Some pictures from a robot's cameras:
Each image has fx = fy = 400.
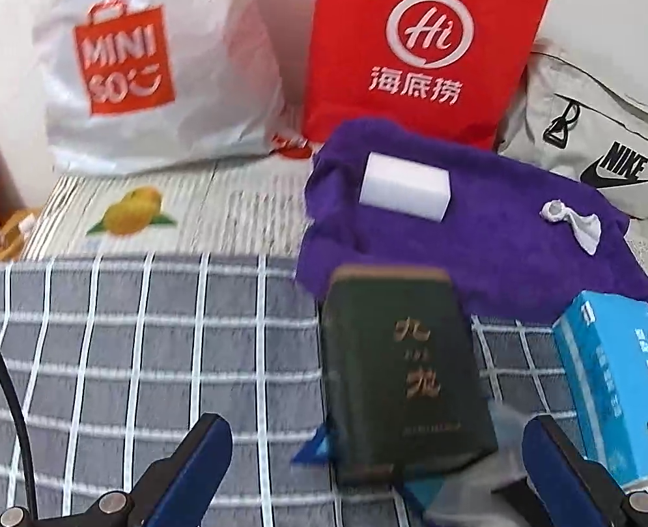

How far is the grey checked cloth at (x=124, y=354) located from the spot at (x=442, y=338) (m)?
approx 0.209 m

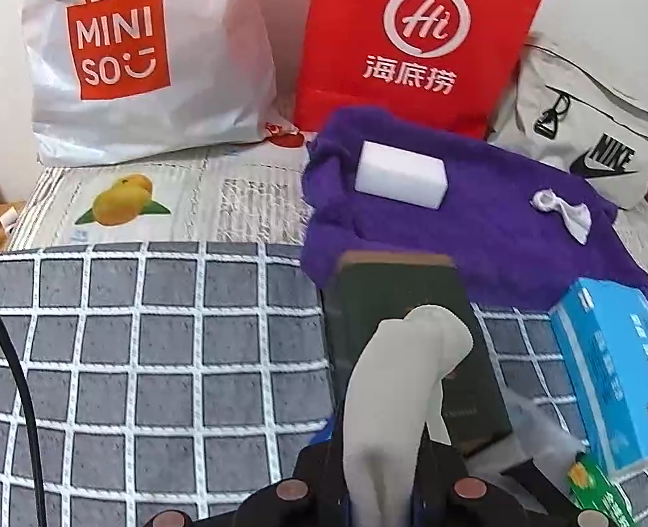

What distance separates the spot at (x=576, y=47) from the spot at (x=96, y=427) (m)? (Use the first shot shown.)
It comes to 0.629 m.

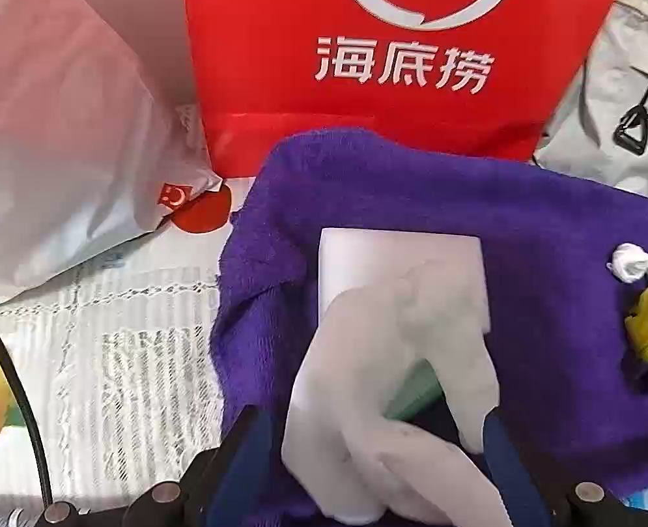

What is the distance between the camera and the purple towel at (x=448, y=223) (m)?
Around 0.243 m.

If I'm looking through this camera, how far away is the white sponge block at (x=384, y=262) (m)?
About 0.189 m from the camera.

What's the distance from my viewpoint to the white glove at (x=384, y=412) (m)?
The depth is 0.135 m.

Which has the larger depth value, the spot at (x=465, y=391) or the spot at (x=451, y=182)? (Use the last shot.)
I think the spot at (x=451, y=182).

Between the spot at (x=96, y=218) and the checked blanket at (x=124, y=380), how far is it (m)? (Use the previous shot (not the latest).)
Looks like 0.158 m.

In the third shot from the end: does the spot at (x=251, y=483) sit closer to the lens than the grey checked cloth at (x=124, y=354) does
Yes.

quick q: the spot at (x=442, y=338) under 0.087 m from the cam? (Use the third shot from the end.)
No.

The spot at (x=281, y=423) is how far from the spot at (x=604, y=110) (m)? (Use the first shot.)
That's roughly 0.508 m.

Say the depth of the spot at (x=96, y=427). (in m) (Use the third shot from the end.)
Depth: 0.213 m.

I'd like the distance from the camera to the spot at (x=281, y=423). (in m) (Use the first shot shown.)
Around 0.232 m.

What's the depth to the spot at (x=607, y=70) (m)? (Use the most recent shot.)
It's about 0.215 m away.

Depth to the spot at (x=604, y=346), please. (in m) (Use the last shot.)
0.206 m, roughly.

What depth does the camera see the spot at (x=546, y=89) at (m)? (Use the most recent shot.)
I'd estimate 0.206 m.

